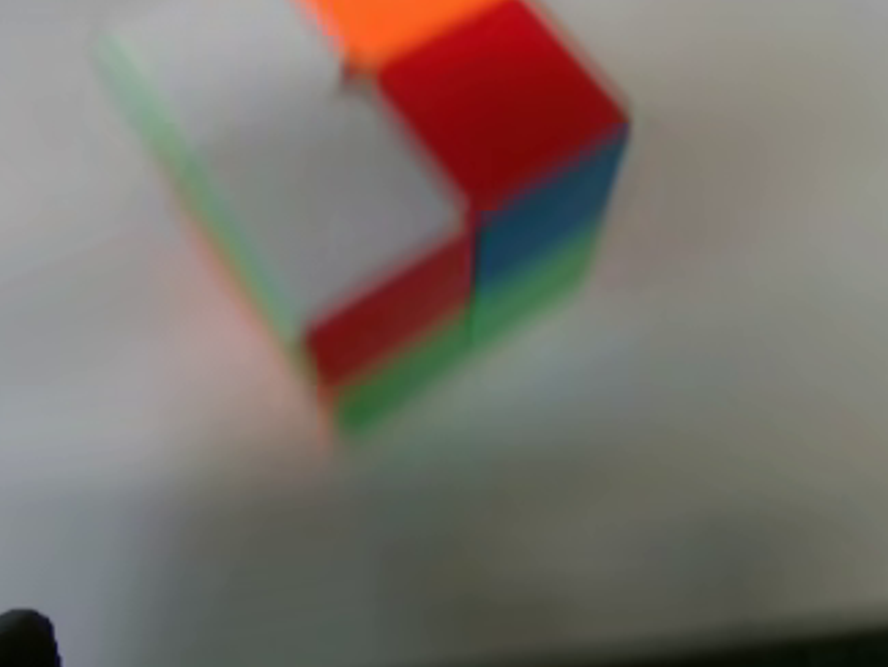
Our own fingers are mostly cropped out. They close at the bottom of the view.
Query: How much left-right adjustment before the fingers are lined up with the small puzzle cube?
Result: left: 0.8 in
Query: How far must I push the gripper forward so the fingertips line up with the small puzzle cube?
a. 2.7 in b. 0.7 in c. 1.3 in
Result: a
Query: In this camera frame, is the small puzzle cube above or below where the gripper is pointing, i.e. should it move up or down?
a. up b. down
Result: a
